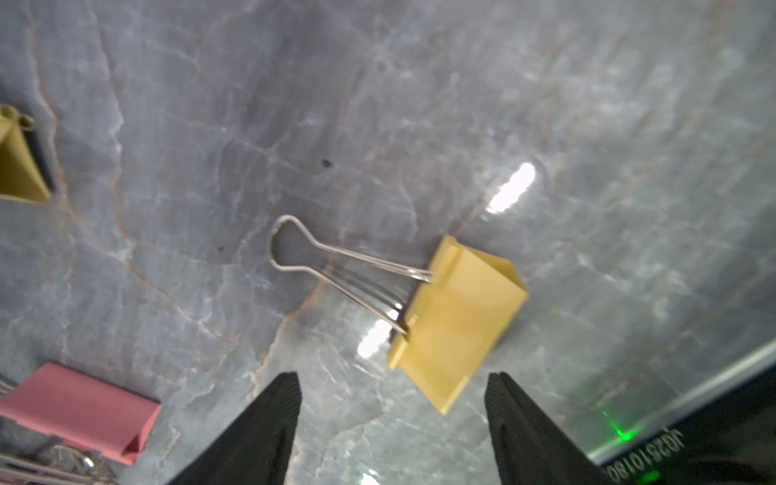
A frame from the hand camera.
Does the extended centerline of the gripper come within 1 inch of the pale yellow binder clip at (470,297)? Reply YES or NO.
NO
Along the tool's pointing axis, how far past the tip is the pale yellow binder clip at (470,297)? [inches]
0.3 inches
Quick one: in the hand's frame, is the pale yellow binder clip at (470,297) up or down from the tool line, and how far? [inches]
up: 1.3 inches
